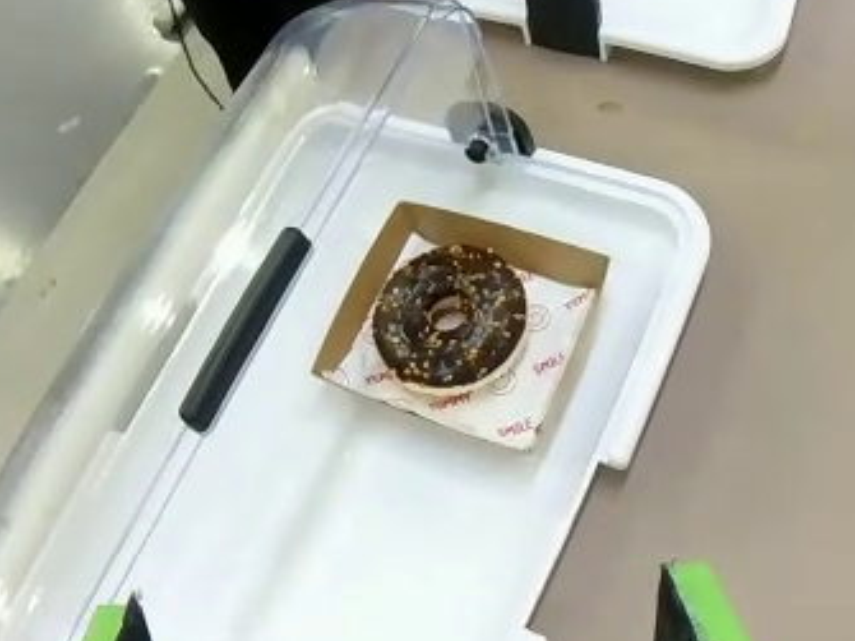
1. Let's figure out how wide the chocolate donut is.
Options: 7 in | 2 in | 1 in | 4 in
4 in
2. For this image, determine the depth of the chocolate donut.
Options: 10 in | 21 in
21 in
